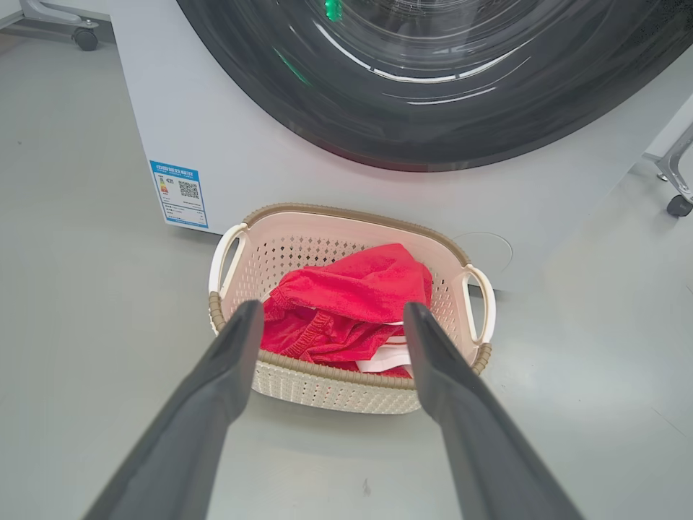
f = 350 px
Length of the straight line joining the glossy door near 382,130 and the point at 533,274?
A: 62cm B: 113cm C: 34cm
C
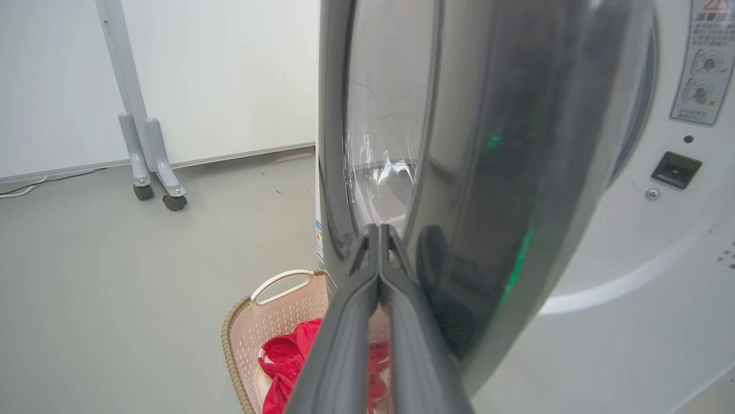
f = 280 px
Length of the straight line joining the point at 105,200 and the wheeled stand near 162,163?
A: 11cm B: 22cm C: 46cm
B
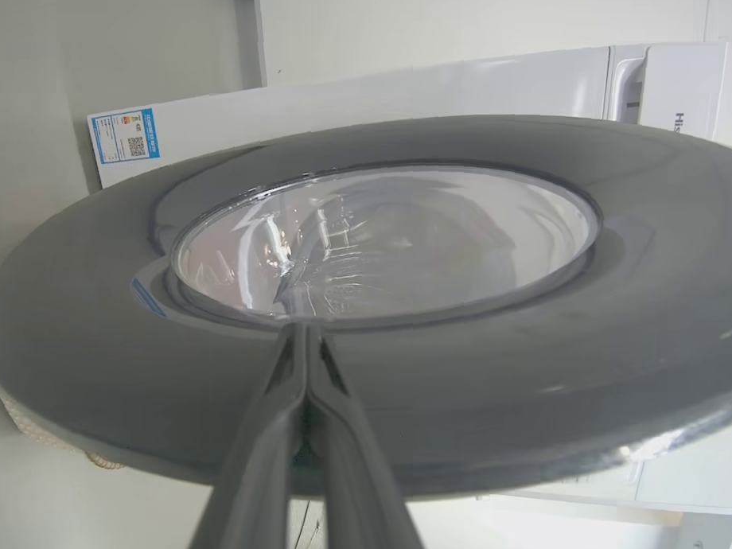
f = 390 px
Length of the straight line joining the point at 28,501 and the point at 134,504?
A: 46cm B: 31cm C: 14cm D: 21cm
D
